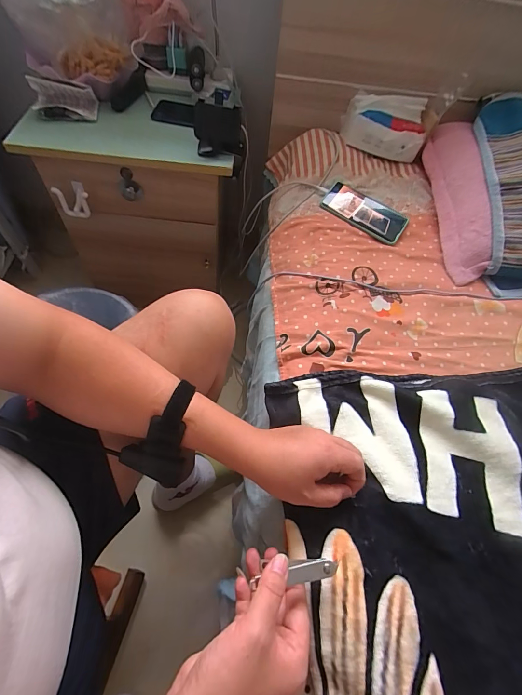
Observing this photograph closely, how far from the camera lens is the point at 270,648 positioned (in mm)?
250

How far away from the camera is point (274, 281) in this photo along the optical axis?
601mm

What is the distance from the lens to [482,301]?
573mm

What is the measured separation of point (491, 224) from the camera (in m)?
0.59

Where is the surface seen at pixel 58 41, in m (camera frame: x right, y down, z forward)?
(-0.375, -0.567, 0.614)

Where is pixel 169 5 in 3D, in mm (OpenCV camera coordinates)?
(-178, -662, 642)

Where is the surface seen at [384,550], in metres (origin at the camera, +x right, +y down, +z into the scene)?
(0.124, 0.203, 0.332)

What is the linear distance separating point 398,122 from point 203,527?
97.4 cm

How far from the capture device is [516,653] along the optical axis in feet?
0.95

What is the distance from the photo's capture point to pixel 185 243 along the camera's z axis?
2.570ft

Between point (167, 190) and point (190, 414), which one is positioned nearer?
point (190, 414)

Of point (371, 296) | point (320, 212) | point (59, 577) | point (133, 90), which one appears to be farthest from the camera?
point (133, 90)

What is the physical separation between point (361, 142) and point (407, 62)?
0.597ft

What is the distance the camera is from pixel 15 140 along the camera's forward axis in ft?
1.91

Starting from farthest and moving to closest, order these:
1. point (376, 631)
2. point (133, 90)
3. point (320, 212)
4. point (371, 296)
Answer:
point (133, 90)
point (320, 212)
point (371, 296)
point (376, 631)

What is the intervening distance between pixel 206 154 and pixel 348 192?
0.948ft

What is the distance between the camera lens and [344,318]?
0.53 metres

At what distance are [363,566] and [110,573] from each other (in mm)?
350

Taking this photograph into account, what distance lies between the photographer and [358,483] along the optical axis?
1.167 ft

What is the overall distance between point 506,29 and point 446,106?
14.1cm

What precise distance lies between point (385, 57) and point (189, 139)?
0.44m
